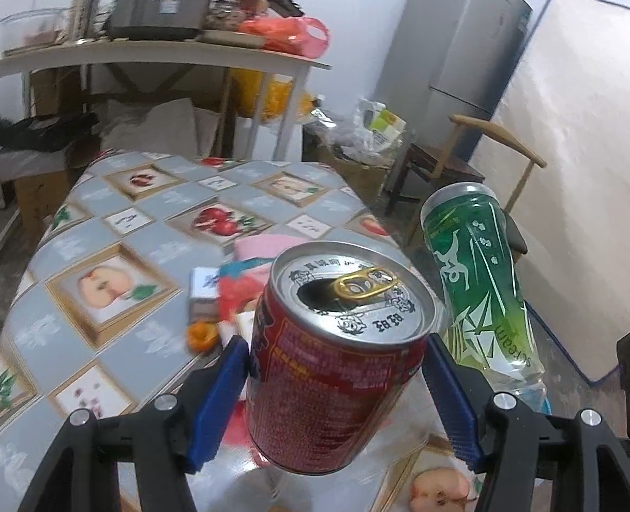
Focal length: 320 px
From the look of it, pixel (329,90) is 2003 mm from the camera.
Pixel (76,251) has a depth from the camera of 339 mm.
Looking through the camera, pixel (358,185) is about 1566 mm away.
The range from the camera to pixel (273,163) is 735 mm.
From where the picture was taken, pixel (501,95) is about 1569 mm away.
Measured from the camera, pixel (412,298) is 107 mm away.
A straight line from pixel (412,298) to pixel (358,185) would be 1516 mm long.
